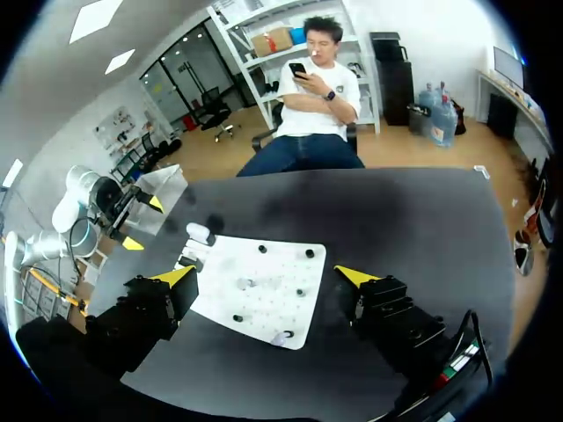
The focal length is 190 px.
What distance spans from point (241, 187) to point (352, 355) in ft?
1.366

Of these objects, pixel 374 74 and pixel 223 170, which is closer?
pixel 374 74

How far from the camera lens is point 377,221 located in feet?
0.860

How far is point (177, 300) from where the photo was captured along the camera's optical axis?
0.243 ft

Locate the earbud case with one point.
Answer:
(200, 232)

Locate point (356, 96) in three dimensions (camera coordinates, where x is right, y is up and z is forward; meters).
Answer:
(0.482, 0.613, 0.840)

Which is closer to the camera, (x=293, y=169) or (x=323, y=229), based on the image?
(x=323, y=229)

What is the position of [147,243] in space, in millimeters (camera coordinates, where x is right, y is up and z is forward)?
(-378, -117, 471)

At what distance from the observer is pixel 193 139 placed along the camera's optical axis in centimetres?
374.7

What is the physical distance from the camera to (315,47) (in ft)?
2.218

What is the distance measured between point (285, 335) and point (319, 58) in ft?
3.652

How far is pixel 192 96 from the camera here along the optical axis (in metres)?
3.623

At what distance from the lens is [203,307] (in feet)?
0.885

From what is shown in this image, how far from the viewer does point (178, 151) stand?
3655 mm

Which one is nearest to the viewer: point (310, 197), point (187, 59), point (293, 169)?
point (310, 197)

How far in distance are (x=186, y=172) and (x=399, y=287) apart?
2.949 metres

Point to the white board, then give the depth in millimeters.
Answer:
(265, 303), 242 millimeters

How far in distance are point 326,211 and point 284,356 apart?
24.3cm

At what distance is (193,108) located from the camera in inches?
153.65
